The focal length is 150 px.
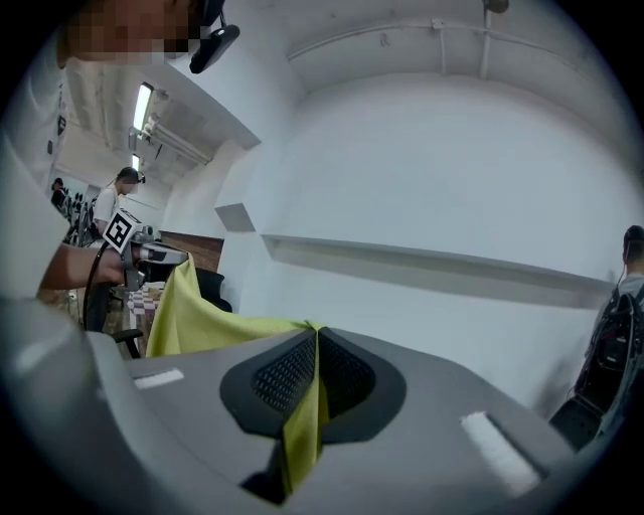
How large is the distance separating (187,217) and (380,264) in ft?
9.58

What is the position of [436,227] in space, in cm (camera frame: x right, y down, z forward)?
(46.0, -10.7, 51.6)

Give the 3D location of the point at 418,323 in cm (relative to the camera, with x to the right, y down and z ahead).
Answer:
(45.1, 32.0, 59.9)

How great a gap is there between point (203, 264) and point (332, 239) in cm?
180.2

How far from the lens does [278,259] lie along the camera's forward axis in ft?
3.44

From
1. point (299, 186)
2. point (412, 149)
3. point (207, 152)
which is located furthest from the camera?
point (207, 152)

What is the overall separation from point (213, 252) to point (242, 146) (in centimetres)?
120.7

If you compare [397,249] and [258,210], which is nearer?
[397,249]

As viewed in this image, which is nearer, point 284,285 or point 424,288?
point 424,288

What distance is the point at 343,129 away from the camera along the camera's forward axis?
83.7 cm

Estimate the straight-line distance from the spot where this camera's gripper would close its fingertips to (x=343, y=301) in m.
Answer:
0.72

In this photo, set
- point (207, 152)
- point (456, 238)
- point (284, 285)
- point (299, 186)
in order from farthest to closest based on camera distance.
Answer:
1. point (207, 152)
2. point (284, 285)
3. point (299, 186)
4. point (456, 238)

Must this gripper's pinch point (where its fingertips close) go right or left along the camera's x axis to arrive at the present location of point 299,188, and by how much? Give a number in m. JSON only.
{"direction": "left", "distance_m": 0.123}

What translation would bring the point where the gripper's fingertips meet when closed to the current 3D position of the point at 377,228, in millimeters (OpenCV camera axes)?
(251, -163, 515)

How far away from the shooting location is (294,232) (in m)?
0.82

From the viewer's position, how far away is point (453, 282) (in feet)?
1.84

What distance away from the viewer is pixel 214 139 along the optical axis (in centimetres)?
204.5

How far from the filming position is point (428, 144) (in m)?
0.58

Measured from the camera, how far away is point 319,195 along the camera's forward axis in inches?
31.41

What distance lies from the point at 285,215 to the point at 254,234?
0.26m

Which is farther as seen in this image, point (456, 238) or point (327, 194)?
point (327, 194)

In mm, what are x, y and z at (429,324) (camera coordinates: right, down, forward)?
(498, 322, 575)

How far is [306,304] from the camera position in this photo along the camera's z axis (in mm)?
879

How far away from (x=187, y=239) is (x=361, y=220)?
9.465ft

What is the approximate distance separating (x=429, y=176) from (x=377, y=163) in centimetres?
26.1

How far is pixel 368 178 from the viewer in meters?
0.69

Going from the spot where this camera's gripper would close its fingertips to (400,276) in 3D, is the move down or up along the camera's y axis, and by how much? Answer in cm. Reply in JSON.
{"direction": "down", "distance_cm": 5.1}
